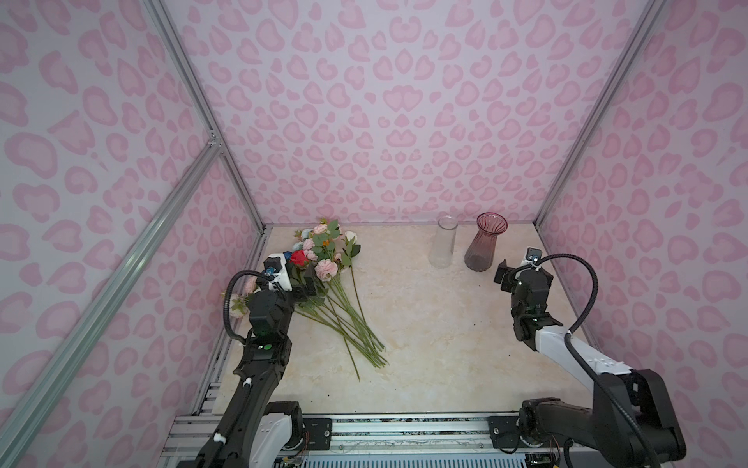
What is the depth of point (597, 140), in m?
0.933
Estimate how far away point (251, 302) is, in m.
0.588
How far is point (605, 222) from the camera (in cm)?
91.6
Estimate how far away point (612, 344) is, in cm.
89.2
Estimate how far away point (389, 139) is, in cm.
99.0
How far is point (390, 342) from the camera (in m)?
0.906
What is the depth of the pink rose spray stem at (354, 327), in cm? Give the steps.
Physical size ≈ 32.6 cm
Opposite edges: (322, 290), (386, 364)
Size in the image = sqrt((386 - 322)^2 + (364 - 290)^2) = 98 px
Focal length ≈ 290 px
Distance = focal length * physical size / size in the image = 290 * 32.6 / 98 = 96.5 cm
